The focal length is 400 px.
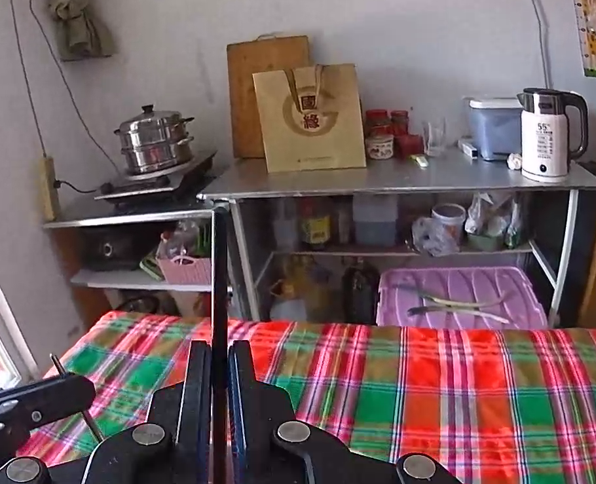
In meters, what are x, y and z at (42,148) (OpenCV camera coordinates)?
(-0.915, -0.357, 1.232)

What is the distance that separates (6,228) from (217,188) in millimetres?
747

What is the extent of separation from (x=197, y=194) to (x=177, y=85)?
613mm

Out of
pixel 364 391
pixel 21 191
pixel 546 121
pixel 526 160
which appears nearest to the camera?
pixel 364 391

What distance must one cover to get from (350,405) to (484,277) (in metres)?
1.053

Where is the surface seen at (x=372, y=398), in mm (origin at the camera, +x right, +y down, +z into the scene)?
(90, 173, 427)

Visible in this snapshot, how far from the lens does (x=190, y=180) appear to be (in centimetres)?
124.2

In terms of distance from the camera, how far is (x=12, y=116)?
1.090 m

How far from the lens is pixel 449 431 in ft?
1.212

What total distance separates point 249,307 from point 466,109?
1.005 meters

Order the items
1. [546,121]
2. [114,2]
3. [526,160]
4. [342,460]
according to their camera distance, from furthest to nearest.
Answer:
[114,2] → [526,160] → [546,121] → [342,460]

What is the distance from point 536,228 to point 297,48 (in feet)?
3.522

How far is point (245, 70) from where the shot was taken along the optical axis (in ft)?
4.520

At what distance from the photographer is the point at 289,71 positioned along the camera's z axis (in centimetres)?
110.8

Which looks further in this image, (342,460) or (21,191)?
(21,191)

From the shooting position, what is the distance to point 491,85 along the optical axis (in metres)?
1.263

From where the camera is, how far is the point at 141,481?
0.062m

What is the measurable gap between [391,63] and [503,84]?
430 millimetres

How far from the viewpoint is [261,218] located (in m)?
1.384

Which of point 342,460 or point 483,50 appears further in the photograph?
point 483,50

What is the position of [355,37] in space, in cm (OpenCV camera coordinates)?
(23.2, -71.6, 129.5)

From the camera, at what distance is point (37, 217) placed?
4.033 feet
